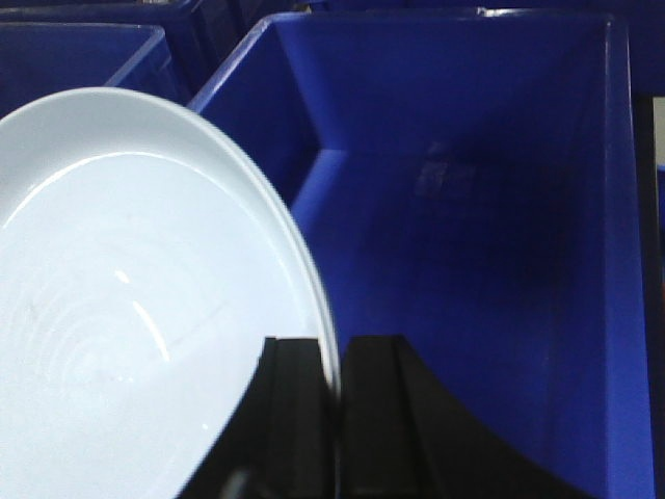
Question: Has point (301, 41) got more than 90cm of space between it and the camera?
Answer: Nope.

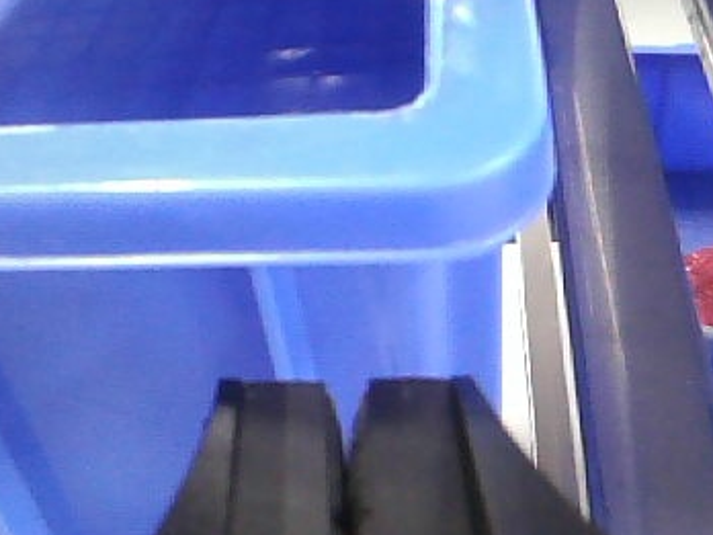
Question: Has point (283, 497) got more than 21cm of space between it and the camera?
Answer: Nope.

